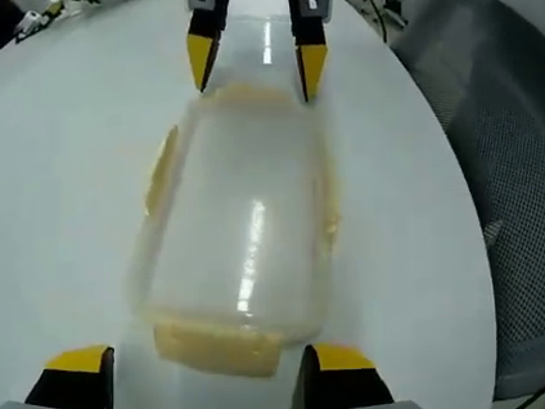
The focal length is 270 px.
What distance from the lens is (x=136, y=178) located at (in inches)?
6.88

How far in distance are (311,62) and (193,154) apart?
11.6 cm

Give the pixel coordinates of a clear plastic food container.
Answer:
(238, 225)

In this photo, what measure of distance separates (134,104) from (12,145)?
0.164 metres

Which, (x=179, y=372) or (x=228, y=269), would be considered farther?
(x=228, y=269)

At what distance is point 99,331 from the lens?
0.385ft

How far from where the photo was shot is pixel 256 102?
0.732ft

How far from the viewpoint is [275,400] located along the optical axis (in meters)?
0.109

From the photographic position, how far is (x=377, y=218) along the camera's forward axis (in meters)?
0.169

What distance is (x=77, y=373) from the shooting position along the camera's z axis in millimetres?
64

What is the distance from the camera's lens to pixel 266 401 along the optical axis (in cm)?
10.8

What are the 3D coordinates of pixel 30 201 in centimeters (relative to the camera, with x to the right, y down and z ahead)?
(-19.8, -0.6, 15.9)

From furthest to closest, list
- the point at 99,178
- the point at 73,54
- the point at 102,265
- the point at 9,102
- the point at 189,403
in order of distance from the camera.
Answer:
1. the point at 73,54
2. the point at 9,102
3. the point at 99,178
4. the point at 102,265
5. the point at 189,403

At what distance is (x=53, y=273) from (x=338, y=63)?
33.6 centimetres

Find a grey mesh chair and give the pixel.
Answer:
(516, 140)

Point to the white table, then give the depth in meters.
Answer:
(10, 206), 0.155 meters

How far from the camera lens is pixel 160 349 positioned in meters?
0.117

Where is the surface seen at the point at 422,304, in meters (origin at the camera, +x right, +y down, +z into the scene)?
(0.094, 0.057, 0.140)

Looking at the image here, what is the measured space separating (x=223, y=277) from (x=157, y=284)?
37 millimetres

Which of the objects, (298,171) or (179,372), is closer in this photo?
(179,372)
